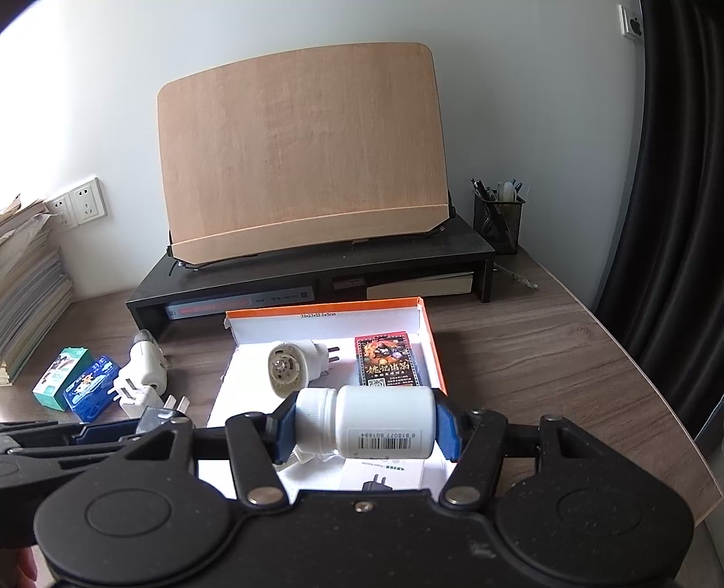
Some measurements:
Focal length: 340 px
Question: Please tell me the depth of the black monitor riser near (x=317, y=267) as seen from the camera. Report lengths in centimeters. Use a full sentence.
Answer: Measured from the camera, the black monitor riser near (x=317, y=267) is 39.0 centimeters away.

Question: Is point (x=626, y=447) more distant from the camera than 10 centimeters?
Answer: yes

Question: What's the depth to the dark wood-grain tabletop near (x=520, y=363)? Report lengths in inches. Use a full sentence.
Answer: The dark wood-grain tabletop near (x=520, y=363) sits 13.3 inches from the camera.

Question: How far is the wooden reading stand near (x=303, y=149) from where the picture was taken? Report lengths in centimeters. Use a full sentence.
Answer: From where the picture was taken, the wooden reading stand near (x=303, y=149) is about 38.9 centimeters away.

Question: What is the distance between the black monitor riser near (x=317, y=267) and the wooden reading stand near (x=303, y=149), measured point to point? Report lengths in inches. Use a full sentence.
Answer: The vector from the black monitor riser near (x=317, y=267) to the wooden reading stand near (x=303, y=149) has a length of 6.2 inches.

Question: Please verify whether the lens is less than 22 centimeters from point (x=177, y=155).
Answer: no

